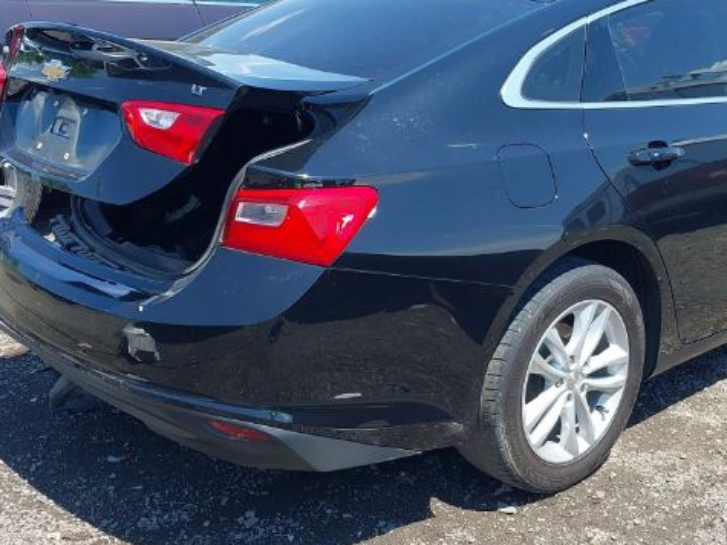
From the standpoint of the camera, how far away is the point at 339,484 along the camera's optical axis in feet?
11.7

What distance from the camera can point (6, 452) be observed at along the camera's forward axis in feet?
12.4

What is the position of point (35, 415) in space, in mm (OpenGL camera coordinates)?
(-1231, -536, -4023)

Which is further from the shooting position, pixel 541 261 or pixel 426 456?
pixel 426 456

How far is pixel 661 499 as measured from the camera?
3483 millimetres

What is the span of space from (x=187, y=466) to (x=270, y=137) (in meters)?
1.31

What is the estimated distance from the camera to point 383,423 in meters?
2.95

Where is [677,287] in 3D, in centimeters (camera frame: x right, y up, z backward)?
(110, -5, -366)

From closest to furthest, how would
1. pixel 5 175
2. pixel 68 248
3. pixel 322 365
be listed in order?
1. pixel 322 365
2. pixel 68 248
3. pixel 5 175

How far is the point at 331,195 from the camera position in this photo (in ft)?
9.10

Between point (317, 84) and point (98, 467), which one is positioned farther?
point (98, 467)

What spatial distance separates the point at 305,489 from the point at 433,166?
4.08ft

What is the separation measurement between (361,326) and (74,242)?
1.11m

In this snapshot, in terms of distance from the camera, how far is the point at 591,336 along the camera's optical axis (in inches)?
134

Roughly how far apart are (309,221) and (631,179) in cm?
120

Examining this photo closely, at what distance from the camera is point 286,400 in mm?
2826

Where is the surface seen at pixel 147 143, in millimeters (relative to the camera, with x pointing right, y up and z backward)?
(-613, 369, -2986)

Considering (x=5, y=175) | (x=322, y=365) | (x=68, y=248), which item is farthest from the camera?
(x=5, y=175)

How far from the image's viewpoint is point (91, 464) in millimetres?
3679

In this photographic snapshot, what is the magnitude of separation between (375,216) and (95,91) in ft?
3.24

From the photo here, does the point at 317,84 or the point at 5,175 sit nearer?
the point at 317,84

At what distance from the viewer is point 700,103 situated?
3.73m

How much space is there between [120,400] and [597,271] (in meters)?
1.52
